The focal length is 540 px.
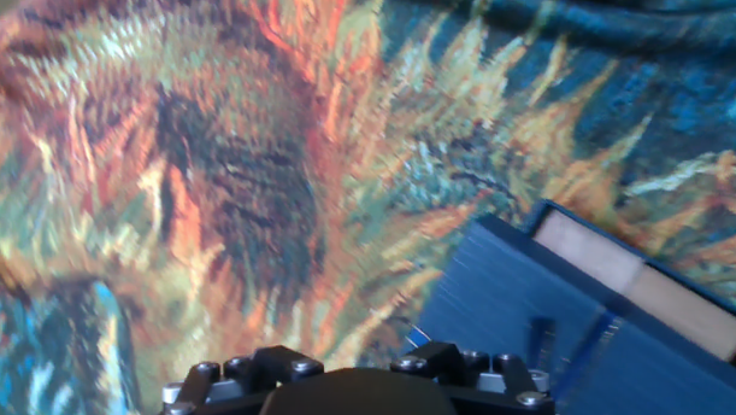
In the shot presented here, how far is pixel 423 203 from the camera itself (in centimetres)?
38.9

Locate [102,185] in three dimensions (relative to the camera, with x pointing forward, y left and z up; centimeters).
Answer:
(44.2, 21.5, 1.8)

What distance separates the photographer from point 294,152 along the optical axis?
1.339ft

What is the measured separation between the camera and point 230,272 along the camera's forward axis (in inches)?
16.48

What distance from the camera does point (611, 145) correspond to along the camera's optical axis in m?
0.362

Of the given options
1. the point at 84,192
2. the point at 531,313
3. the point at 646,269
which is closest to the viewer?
the point at 531,313

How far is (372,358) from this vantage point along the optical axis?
0.396 meters

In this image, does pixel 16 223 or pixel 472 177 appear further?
pixel 16 223

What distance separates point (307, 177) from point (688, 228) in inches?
10.19

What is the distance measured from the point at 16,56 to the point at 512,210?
1.359ft

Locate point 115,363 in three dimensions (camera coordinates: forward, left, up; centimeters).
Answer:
(44.0, 20.3, -12.5)

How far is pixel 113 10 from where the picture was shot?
1.420ft

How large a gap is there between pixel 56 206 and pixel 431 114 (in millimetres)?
316

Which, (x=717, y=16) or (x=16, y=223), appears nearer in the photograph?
(x=717, y=16)

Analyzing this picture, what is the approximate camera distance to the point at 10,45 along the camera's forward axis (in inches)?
17.35

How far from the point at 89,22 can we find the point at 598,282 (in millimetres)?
414

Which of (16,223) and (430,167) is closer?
(430,167)

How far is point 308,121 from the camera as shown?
1.331 ft

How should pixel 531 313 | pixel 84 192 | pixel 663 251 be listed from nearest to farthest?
pixel 531 313 < pixel 663 251 < pixel 84 192

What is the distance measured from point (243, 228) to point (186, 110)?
104 millimetres

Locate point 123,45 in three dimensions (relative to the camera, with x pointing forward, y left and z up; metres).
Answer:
(0.438, 0.197, 0.131)

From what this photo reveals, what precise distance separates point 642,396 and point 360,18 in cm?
29.7

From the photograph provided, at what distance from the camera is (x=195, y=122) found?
0.424 m
